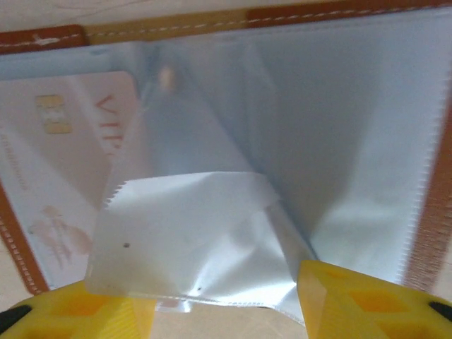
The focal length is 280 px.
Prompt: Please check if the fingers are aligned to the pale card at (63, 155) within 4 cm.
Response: no

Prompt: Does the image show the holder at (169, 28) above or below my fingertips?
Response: above

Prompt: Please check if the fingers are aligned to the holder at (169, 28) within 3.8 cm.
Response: no

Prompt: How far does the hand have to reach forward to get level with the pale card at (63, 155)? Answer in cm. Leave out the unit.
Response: 1.7

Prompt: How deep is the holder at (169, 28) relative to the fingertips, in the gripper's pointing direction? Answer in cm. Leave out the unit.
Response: 1.7

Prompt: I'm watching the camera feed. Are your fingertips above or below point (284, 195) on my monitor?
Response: below

